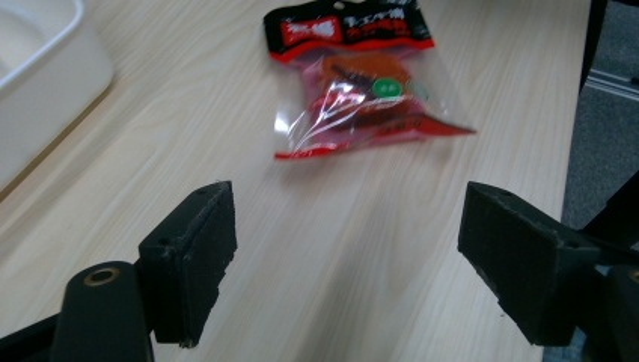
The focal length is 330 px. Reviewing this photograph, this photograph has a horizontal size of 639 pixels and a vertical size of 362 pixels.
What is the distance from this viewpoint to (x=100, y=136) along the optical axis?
206 millimetres

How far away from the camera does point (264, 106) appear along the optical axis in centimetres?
21.6

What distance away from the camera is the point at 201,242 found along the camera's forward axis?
0.233 feet

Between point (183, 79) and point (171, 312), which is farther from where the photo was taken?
point (183, 79)

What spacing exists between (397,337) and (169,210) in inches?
5.31

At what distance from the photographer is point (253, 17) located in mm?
260

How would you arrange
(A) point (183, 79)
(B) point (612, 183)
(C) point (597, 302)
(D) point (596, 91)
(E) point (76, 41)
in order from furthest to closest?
(D) point (596, 91), (B) point (612, 183), (A) point (183, 79), (E) point (76, 41), (C) point (597, 302)

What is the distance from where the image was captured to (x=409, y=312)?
6.08 inches

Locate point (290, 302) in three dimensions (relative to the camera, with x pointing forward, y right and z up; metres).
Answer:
(0.158, -0.014, -0.058)

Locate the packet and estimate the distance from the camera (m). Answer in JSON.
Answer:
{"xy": [362, 83], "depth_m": 0.191}

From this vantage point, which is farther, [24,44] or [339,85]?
[24,44]

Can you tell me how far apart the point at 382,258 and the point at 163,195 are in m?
0.126

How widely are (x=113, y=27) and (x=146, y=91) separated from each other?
0.081 metres

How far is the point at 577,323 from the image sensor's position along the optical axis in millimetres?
69

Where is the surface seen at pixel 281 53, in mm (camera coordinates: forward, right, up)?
(229, -27, 89)

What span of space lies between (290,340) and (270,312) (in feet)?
0.050

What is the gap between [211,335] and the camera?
0.495 ft

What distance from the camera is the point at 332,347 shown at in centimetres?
14.8
